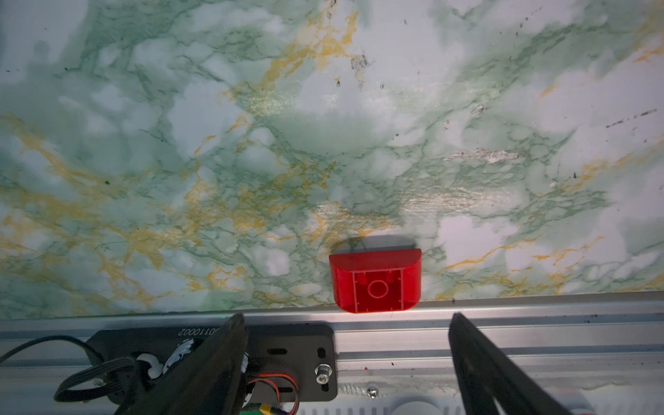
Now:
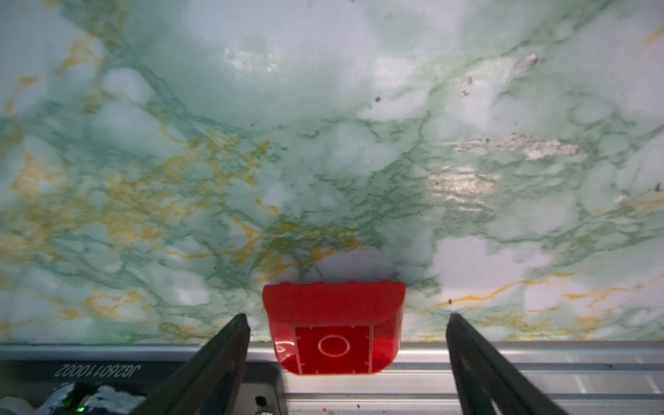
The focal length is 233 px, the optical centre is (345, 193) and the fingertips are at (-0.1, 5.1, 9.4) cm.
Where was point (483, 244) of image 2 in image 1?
[470, 220]
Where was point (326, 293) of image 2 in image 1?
[370, 256]
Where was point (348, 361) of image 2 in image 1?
[387, 301]
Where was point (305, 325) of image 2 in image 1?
[360, 271]
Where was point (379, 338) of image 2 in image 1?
[406, 282]
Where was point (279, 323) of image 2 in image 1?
[342, 270]
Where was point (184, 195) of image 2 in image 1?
[283, 197]
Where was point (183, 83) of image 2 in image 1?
[291, 133]
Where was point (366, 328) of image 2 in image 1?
[398, 272]
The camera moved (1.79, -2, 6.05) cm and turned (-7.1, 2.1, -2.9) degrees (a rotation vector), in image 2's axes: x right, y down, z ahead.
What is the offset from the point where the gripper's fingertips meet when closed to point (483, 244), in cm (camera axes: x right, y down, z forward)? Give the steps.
In image 1: (470, 220)
Lens distortion: small
With the camera's turn undone = (470, 220) rotated by (7.1, -2.1, 2.9) degrees = (457, 197)
Shift in y = 197 − 244 = -47 px
Pixels from centre = 197 − 193 = 4 px
Depth = (focal length × move down − pixels from centre × move ahead) ÷ shift = (233 × (-2) − 4 × 6.05) ÷ (-47) = (-466 − 24.2) ÷ (-47) = -490.2 ÷ (-47) = 10.4 cm
Right of the camera = (x − centre x) × depth ÷ focal length = (483 − 345) × 10.4 ÷ 233 = 6.2 cm
Down from the camera = (y − centre y) × depth ÷ focal length = (244 − 193) × 10.4 ÷ 233 = 2.3 cm
From the fingertips = (right, down, depth) − fingertips = (6.2, 2.3, 10.4) − (-0.1, 5.1, 9.4) = (6.3, -2.8, 1.0) cm
Between the fingers? no
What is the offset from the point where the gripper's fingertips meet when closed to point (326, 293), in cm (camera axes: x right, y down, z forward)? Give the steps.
In image 1: (370, 256)
Lens distortion: small
With the camera's turn undone = (370, 256) rotated by (7.1, -2.1, 2.9) degrees = (358, 227)
Shift in y = 227 − 293 = -66 px
Pixels from centre = 227 − 193 = 34 px
Depth = (focal length × move down − pixels from centre × move ahead) ÷ shift = (233 × (-2) − 34 × 6.05) ÷ (-66) = (-466 − 205.7) ÷ (-66) = -671.7 ÷ (-66) = 10.2 cm
Right of the camera ≈ -0.8 cm
Down from the camera ≈ 4.1 cm
From the fingertips = (right, down, depth) − fingertips = (-0.8, 4.1, 10.2) − (-0.1, 5.1, 9.4) = (-0.7, -1.0, 0.8) cm
Between the fingers? maybe
